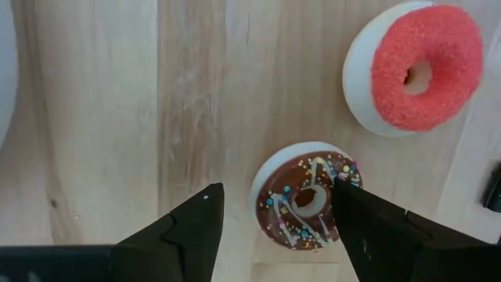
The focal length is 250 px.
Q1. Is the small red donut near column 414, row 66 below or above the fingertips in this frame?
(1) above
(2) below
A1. (1)

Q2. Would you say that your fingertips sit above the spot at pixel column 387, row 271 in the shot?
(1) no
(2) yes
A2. (2)

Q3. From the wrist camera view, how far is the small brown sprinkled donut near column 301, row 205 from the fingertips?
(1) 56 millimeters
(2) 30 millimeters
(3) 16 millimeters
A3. (3)

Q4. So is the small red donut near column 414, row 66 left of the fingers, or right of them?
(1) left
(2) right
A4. (2)

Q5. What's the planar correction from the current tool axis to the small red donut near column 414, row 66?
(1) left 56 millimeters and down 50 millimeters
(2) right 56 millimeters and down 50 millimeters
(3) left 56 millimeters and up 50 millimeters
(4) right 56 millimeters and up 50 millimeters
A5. (4)

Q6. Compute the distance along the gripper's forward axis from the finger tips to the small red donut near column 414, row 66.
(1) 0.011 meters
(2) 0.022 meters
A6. (1)

